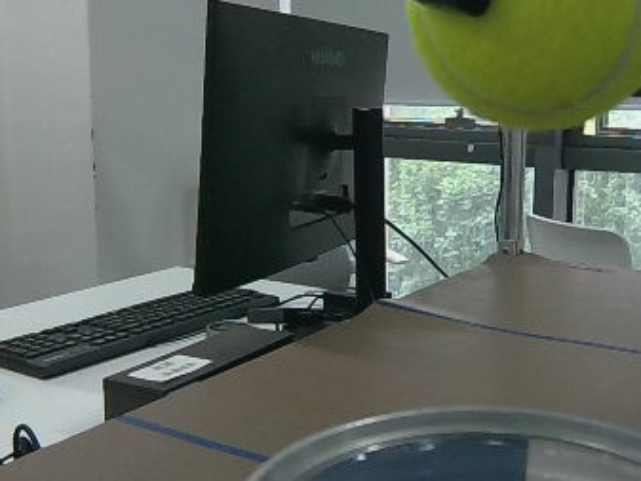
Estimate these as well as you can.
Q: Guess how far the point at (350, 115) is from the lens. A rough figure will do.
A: about 1.3 m
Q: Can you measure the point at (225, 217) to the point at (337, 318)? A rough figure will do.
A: about 0.3 m
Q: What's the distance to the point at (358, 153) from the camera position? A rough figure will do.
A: about 1.1 m
